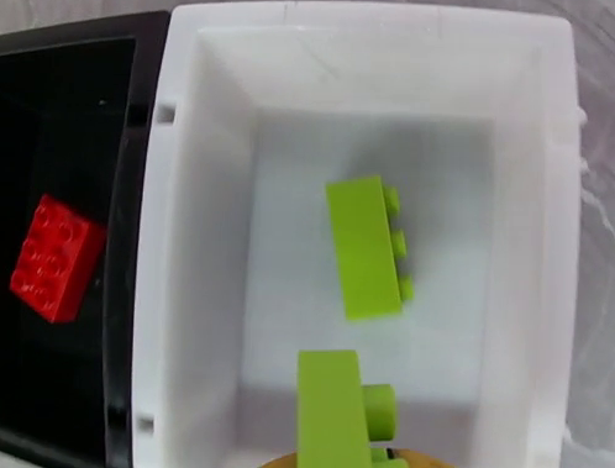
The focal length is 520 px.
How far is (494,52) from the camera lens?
0.14m

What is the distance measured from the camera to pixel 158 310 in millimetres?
139

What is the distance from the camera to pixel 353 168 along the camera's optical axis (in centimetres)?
21.1

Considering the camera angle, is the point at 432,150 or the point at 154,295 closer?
the point at 154,295

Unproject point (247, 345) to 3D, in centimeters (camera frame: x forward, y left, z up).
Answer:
(21.1, 2.5, -4.6)

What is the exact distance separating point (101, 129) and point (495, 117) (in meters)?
0.18

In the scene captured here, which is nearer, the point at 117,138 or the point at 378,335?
the point at 378,335

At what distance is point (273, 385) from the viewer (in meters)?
0.21

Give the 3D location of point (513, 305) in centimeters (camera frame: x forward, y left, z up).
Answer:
(15.6, -6.5, -2.3)

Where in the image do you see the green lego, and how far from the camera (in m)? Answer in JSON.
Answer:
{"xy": [334, 442], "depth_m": 0.063}

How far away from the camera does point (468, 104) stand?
186mm

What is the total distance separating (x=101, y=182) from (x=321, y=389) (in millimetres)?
191

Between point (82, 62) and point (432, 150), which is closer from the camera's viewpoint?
point (82, 62)

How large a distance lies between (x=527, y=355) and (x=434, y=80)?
3.66 inches

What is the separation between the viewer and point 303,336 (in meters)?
0.21

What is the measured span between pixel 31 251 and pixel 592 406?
0.26 metres

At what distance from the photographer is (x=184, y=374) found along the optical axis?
0.15m

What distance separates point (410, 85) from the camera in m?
0.17
